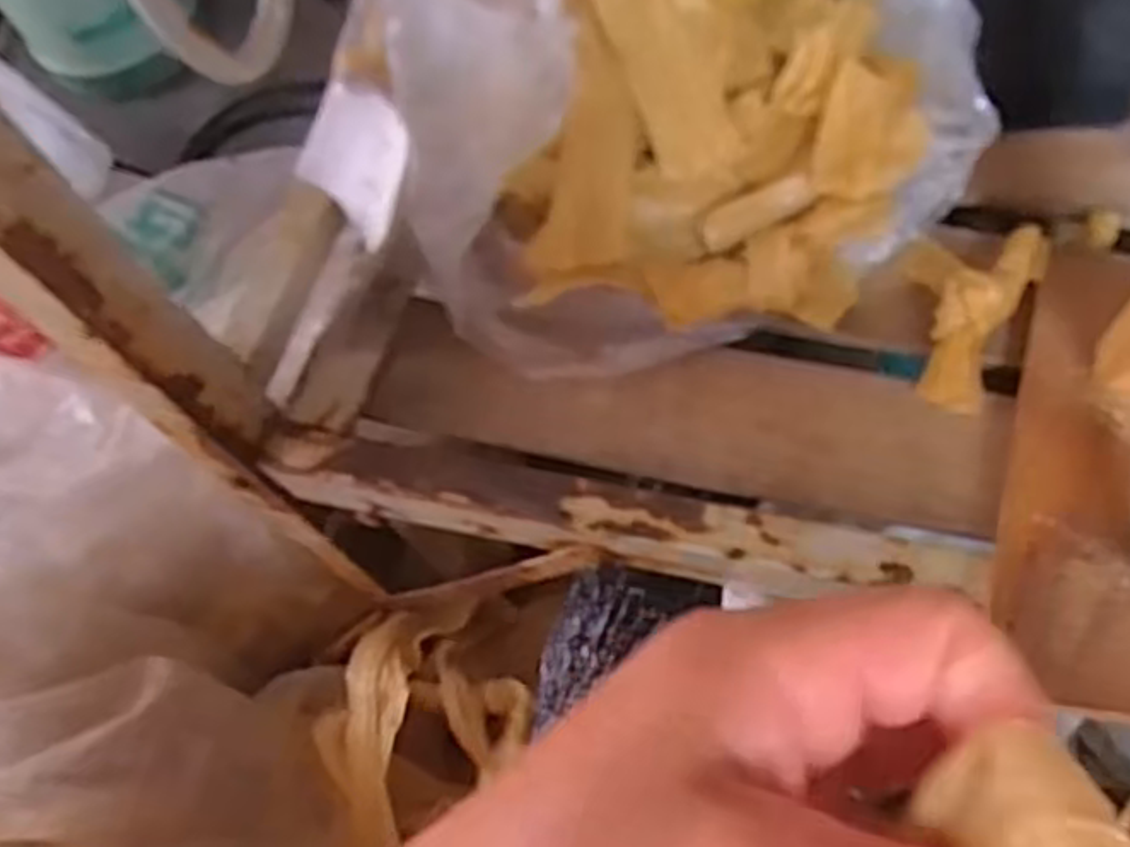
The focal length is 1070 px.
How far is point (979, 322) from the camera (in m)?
0.396
